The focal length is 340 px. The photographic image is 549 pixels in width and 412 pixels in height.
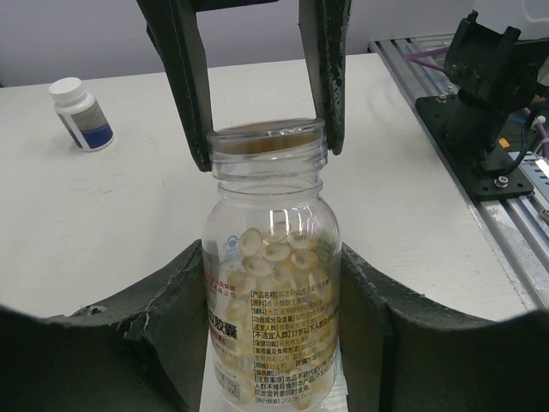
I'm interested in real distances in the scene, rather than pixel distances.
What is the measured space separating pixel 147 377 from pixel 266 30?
2.100ft

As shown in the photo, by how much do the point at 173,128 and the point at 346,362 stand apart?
44.3cm

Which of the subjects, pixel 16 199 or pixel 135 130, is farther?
pixel 135 130

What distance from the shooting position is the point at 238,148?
0.320ft

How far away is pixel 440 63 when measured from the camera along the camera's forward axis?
56.8cm

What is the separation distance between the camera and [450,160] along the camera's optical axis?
1.339 feet

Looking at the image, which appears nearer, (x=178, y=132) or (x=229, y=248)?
(x=229, y=248)

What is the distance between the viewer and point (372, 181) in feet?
1.30

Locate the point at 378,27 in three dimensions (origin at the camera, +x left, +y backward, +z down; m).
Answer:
(-0.193, -0.620, -0.339)

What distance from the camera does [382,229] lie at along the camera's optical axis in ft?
1.15

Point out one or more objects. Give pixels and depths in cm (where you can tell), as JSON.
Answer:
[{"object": "table", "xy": [129, 215], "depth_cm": 38.4}, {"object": "white-capped dark bottle", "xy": [81, 112], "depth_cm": 42.0}, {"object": "clear round bottle", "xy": [273, 344]}, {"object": "metal rail", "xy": [495, 221], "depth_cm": 35.2}]

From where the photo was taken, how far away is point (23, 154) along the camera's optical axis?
470 millimetres

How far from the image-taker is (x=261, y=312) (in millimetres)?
106

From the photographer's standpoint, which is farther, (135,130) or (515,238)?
(135,130)

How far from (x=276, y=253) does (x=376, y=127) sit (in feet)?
1.33

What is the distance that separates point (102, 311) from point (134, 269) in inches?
11.26

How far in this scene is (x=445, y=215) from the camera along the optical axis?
0.36 m

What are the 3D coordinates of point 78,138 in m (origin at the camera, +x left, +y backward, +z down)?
(0.261, -0.443, -0.094)
